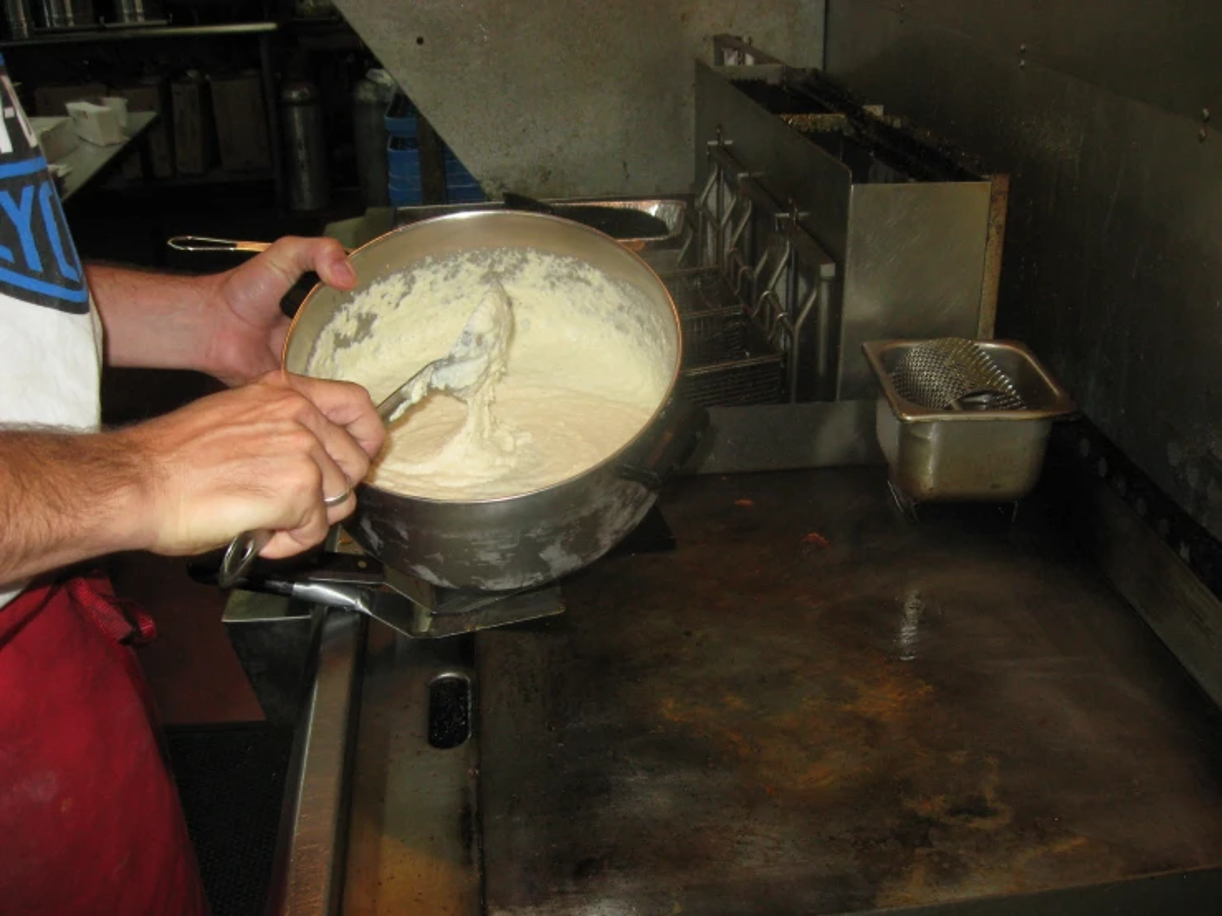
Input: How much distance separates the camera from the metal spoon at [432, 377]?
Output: 110.8 centimetres
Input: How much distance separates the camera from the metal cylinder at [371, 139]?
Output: 384.8 centimetres
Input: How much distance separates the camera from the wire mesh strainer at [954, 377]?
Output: 124.8 centimetres
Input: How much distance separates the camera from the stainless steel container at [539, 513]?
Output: 96.4 centimetres
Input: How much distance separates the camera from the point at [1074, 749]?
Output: 102.7 centimetres
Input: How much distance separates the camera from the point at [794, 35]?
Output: 196.4 centimetres
